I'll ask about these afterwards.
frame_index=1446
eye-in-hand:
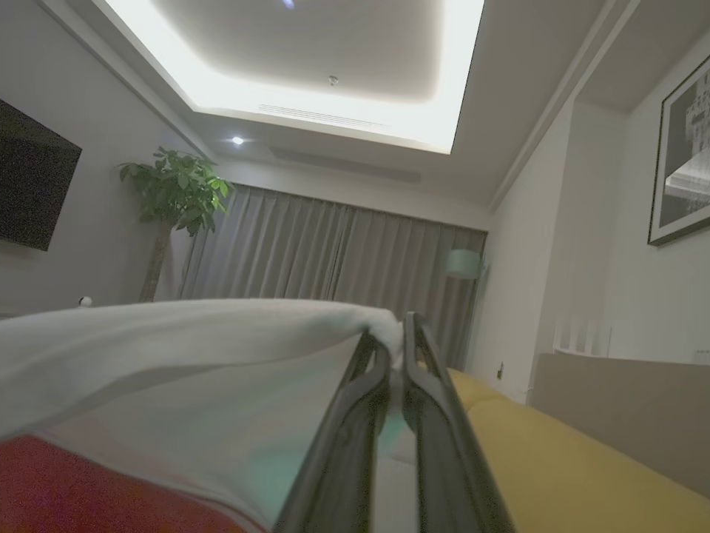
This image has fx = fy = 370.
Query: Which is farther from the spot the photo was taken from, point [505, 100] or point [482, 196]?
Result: point [482, 196]
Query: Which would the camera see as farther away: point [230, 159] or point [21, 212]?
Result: point [230, 159]
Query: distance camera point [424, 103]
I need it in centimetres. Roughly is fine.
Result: 261cm
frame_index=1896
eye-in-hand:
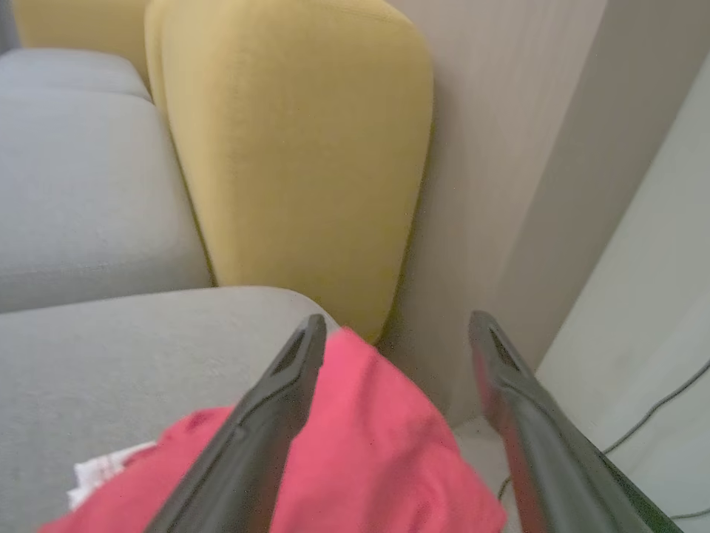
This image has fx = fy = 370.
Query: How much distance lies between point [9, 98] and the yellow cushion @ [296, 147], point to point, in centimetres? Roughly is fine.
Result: 110cm
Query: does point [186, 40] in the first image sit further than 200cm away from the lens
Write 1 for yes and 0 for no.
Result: 1
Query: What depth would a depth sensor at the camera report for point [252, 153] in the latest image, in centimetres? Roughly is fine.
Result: 47cm
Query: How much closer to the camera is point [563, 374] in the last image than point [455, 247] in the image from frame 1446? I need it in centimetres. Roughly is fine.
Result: 299cm
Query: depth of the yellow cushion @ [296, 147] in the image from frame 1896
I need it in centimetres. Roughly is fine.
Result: 47cm
